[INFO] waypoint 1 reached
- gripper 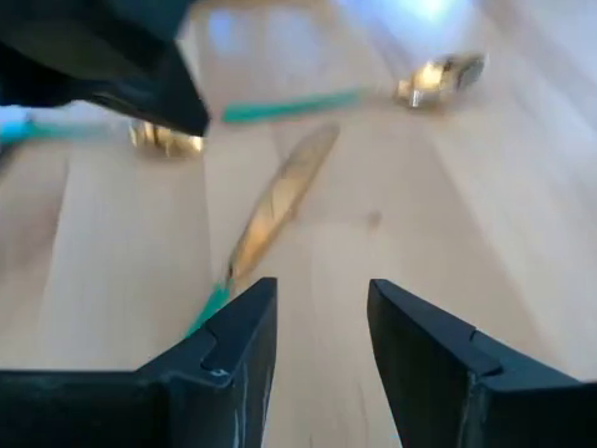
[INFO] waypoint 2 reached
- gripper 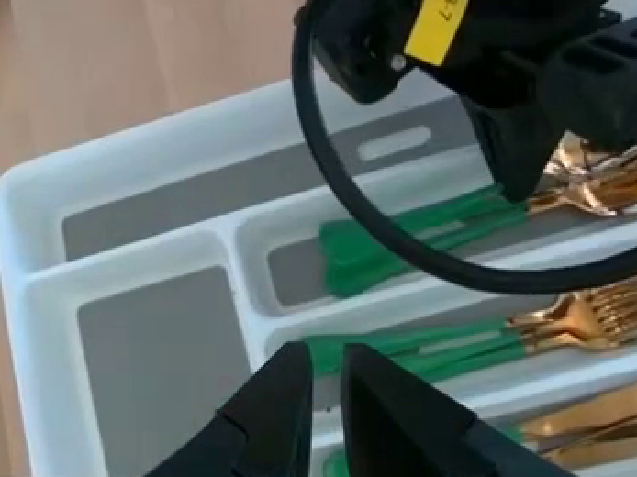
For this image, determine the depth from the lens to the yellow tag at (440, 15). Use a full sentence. From the viewpoint of this photo, the yellow tag at (440, 15) is 21.0 cm away.
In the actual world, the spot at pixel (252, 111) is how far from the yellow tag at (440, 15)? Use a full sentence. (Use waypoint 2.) The distance from the spot at pixel (252, 111) to the yellow tag at (440, 15) is 13.4 cm.
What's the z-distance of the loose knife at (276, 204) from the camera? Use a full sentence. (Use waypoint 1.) From the lens, the loose knife at (276, 204) is about 23.0 cm away.
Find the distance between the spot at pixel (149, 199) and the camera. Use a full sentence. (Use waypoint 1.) The camera sees the spot at pixel (149, 199) at a depth of 24.0 cm.
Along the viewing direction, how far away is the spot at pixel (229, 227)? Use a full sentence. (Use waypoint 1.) By my estimate, the spot at pixel (229, 227) is 22.3 cm from the camera.
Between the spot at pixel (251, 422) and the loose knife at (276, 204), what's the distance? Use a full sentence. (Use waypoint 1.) From the spot at pixel (251, 422) to the loose knife at (276, 204) it is 16.5 cm.
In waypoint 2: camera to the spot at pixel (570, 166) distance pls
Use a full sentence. The spot at pixel (570, 166) has a depth from the camera of 32.2 cm.
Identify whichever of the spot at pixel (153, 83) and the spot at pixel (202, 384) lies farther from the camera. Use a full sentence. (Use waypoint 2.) Between the spot at pixel (153, 83) and the spot at pixel (202, 384), the one lying at greater depth is the spot at pixel (153, 83).
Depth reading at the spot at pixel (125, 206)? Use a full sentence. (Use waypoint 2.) From the lens, the spot at pixel (125, 206) is about 35.0 cm away.
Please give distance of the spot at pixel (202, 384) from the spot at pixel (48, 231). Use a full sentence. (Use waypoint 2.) The real-world distance between the spot at pixel (202, 384) and the spot at pixel (48, 231) is approximately 12.7 cm.
